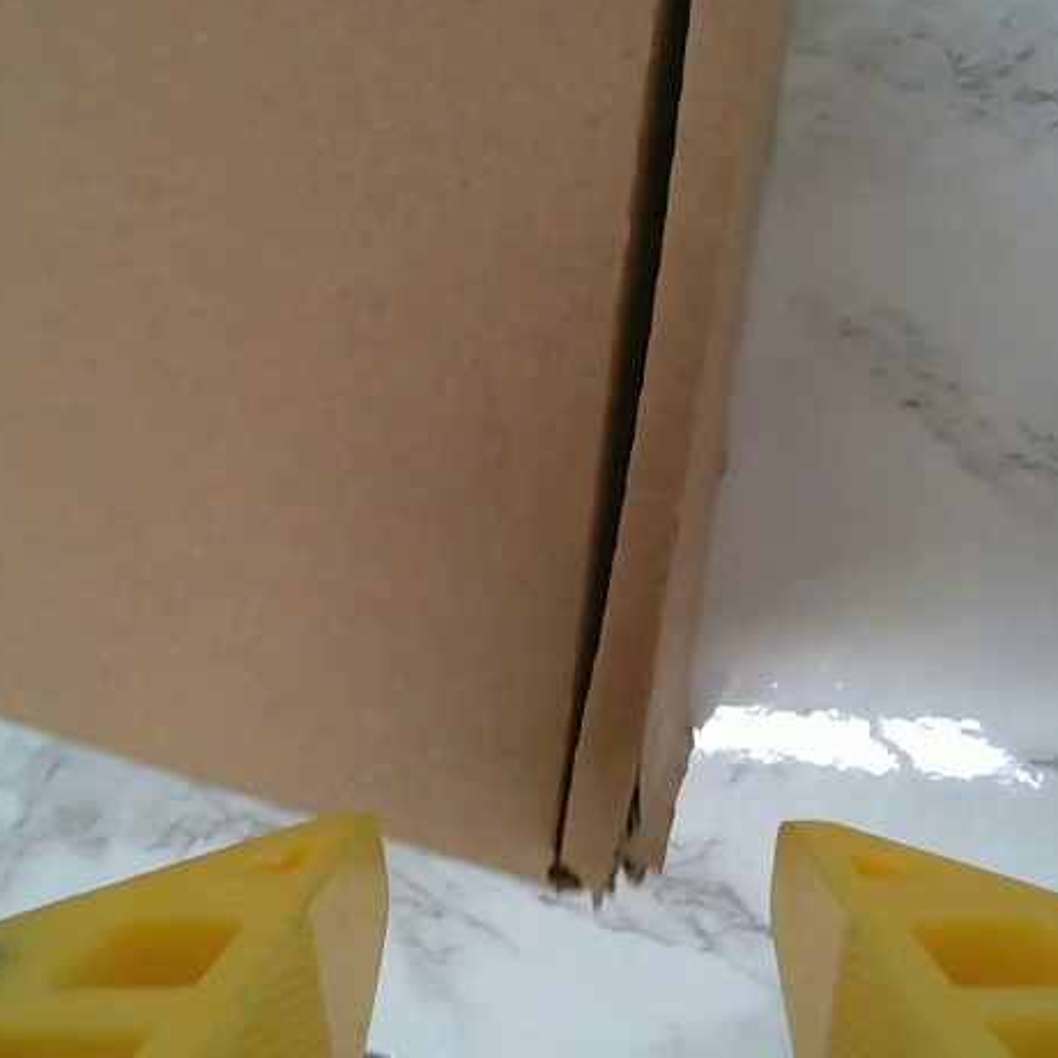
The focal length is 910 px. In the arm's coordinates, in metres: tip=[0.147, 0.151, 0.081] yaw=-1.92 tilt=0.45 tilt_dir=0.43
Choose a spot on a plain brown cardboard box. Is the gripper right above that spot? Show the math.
Plain brown cardboard box: pixel (231, 472)
Where the gripper would land: (632, 787)
Error right in the picture ~ -0.058 m
Error up in the picture ~ 0.037 m
Picture right, in the arm's axes = (cos(yaw), sin(yaw)) = (cos(-1.92), sin(-1.92)) = (-0.342, -0.940)
Picture up, in the arm's axes = (-sin(yaw), cos(yaw)) = (0.940, -0.342)
Move = error right * picture right + error up * picture up = -0.058 * (-0.342, -0.940) + 0.037 * (0.940, -0.342) = (0.055, 0.042) m
New position = tip + move = (0.147, 0.151) + (0.055, 0.042) = (0.202, 0.193) m
Length of the move = sqrt(0.055**2 + 0.042**2) = 0.069 m
Lined up (within 0.02 m)? 0.069 >= 0.02, so no
